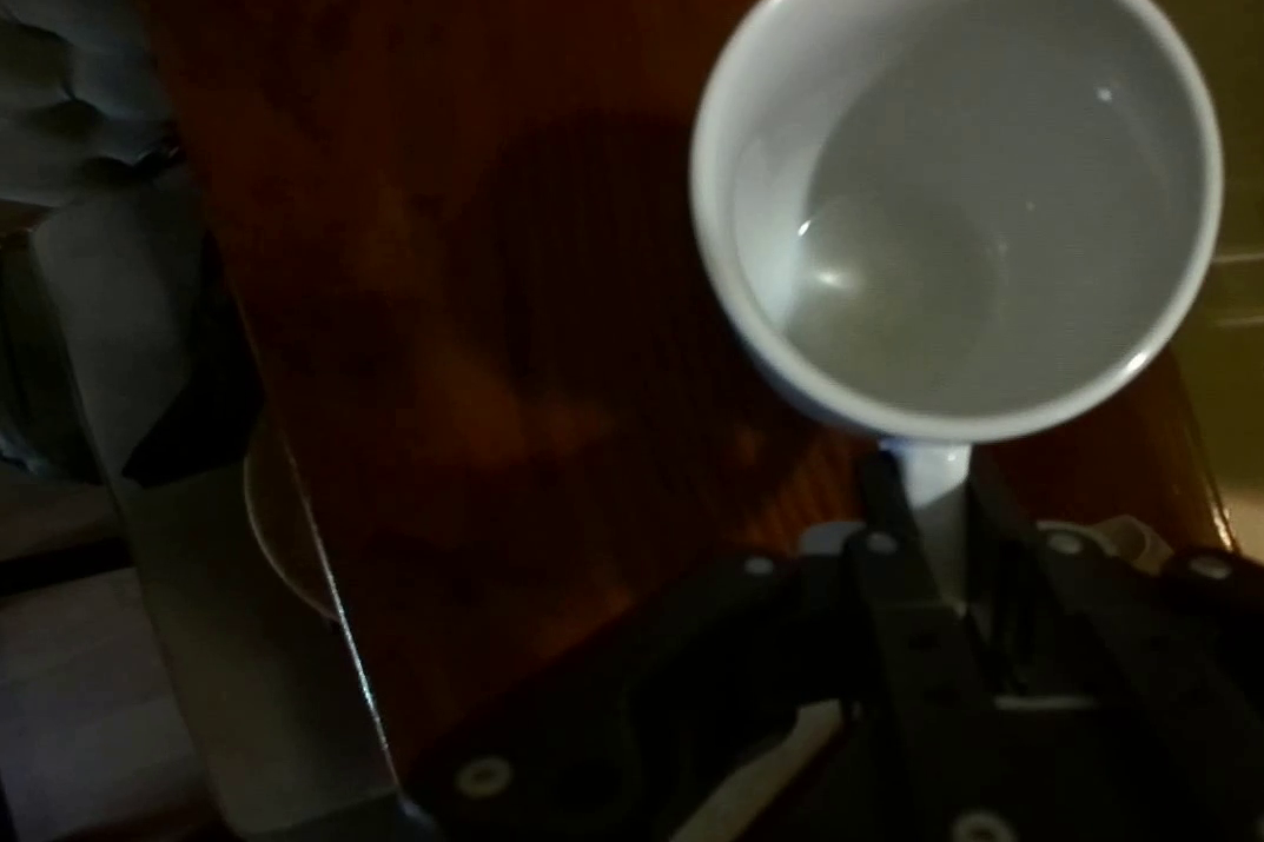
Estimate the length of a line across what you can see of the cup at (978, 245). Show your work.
True span ~ 8.4 cm
Edges: (726, 45), (1138, 371)
Apparent span = sqrt((1138 - 726)**2 + (371 - 45)**2) = 525 px
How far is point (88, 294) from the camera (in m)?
1.11
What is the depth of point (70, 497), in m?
1.43
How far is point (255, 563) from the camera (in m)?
1.10
